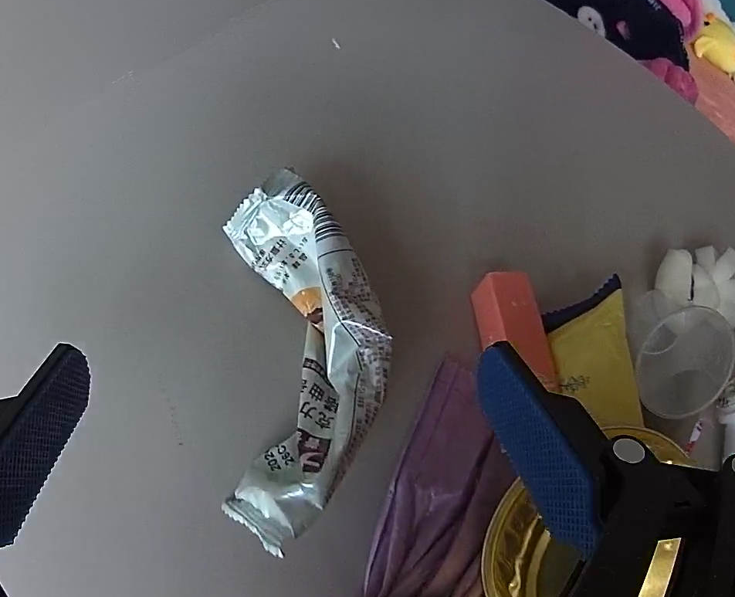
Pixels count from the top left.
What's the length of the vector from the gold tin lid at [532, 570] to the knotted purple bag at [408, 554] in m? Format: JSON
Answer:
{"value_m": 0.047}
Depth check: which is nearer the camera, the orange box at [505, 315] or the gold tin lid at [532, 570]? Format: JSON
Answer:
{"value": "gold tin lid"}
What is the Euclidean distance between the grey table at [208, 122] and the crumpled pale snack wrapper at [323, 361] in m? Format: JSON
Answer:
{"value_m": 0.129}
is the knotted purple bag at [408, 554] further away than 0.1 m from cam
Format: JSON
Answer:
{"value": true}
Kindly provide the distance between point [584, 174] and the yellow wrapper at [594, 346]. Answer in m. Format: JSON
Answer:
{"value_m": 0.125}
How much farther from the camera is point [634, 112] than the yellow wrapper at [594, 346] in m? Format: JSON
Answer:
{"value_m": 0.127}
